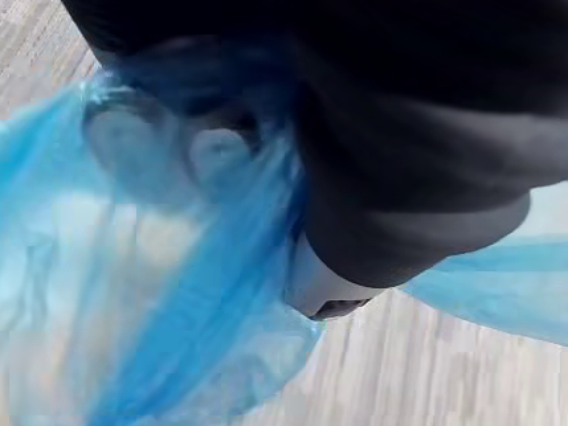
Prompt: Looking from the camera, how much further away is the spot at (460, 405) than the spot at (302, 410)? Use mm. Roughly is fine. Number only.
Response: 282

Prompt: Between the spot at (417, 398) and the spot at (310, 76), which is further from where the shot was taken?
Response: spot at (417, 398)

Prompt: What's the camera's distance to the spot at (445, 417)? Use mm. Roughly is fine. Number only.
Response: 937

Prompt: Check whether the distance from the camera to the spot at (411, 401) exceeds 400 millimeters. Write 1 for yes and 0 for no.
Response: 1

